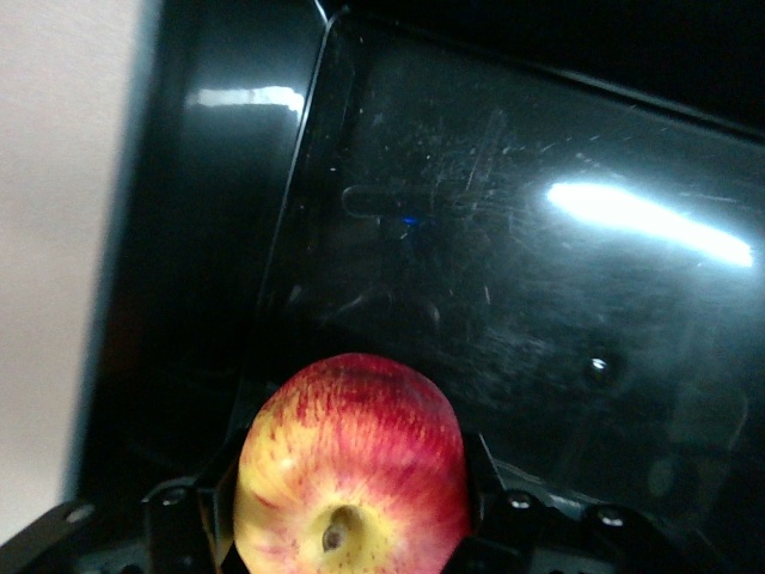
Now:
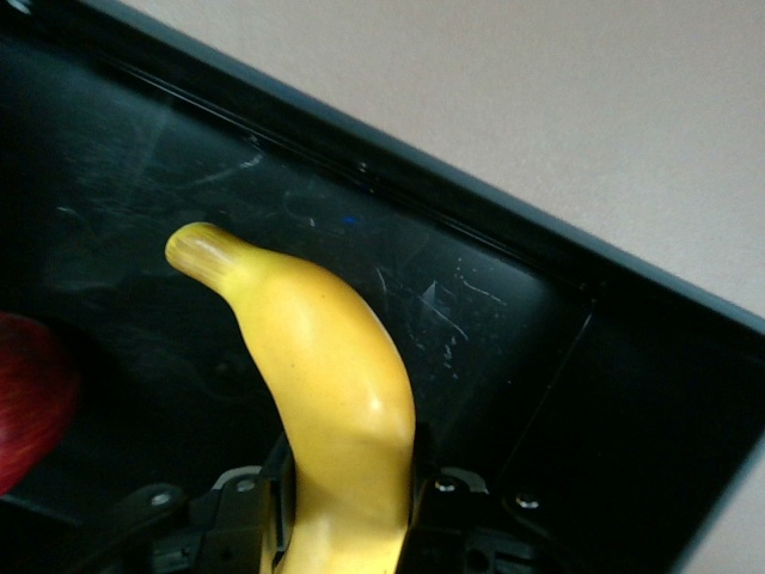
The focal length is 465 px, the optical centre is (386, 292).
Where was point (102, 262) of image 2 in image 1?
[462, 262]
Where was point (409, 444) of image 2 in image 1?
moved
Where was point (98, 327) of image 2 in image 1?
[459, 334]
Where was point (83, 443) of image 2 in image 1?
hidden
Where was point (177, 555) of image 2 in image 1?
on the gripper
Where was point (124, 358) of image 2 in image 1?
[488, 365]
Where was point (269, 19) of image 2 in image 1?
out of view
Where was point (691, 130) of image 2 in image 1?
out of view
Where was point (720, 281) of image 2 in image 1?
out of view
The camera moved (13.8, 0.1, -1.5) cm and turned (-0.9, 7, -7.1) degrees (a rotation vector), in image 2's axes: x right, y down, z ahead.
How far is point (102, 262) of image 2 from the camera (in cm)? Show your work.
In image 1: (462, 262)
Lens distortion: small
Without the rotation = (462, 262) rotated by (0.9, -7, 7.1) degrees = (408, 261)
Disparity in x = 408 - 102 = 306 px
Pixels from centre = 408 - 386 = 22 px
Depth = (focal length * move right - pixels from centre * move ahead) / disparity = (465 * 13.8 - 22 * (-1.5)) / 306 = (6417 - (-33)) / 306 = 6450 / 306 = 21.1 cm
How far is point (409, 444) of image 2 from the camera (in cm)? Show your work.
In image 1: it moved, so can't triangulate
Depth by eye: about 13.3 cm
